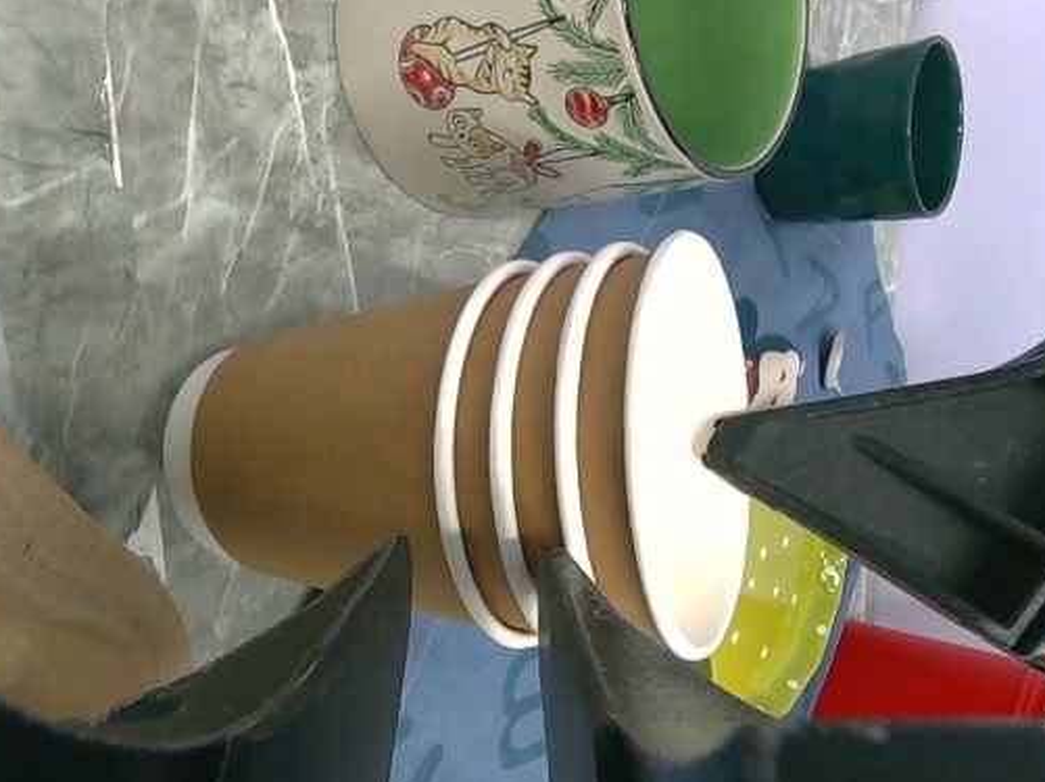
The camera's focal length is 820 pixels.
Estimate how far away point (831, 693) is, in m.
0.582
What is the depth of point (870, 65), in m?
0.407
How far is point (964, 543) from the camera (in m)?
0.189
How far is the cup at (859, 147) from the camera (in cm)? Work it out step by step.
Actual span: about 8.1 cm
Edges: (857, 57), (861, 219)
Span in the image = sqrt((861 - 857)^2 + (219 - 57)^2) = 162 px
Distance from the camera = focal length * actual span / span in the image = 820 * 8.1 / 162 = 41.0 cm
